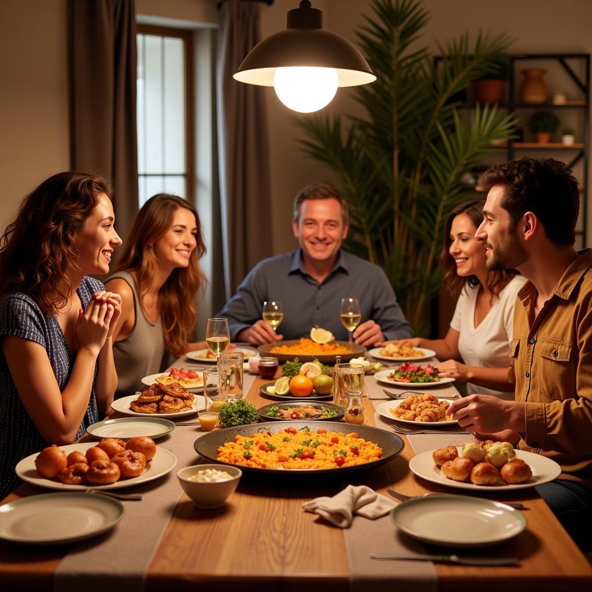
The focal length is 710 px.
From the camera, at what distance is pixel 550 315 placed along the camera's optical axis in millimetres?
2029

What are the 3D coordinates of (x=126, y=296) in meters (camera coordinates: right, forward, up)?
(-0.70, 2.92, 0.00)

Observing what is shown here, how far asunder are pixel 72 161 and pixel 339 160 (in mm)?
1820

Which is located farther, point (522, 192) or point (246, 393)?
point (246, 393)

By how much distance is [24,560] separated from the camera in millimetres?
1161

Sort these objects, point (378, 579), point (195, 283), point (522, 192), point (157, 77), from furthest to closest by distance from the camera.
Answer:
point (157, 77) → point (195, 283) → point (522, 192) → point (378, 579)

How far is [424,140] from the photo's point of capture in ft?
16.6

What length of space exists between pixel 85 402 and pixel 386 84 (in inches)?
145

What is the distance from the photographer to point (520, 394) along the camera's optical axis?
2160mm

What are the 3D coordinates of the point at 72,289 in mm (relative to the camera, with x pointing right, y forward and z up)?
(-699, 2219, 19)

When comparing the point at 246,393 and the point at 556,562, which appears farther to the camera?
the point at 246,393

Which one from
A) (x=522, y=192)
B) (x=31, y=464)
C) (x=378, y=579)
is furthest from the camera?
(x=522, y=192)

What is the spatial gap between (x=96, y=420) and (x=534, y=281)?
1.46 metres

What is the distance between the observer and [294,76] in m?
2.42

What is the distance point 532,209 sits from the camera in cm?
205

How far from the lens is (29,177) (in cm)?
439

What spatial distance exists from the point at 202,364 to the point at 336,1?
390 centimetres

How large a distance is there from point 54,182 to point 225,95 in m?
2.93

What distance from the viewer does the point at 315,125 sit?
5039mm

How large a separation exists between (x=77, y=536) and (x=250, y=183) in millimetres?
4018

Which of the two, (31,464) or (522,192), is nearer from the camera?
(31,464)

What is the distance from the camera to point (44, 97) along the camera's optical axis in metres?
4.40

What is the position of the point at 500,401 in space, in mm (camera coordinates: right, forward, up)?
(508, 1758, -262)
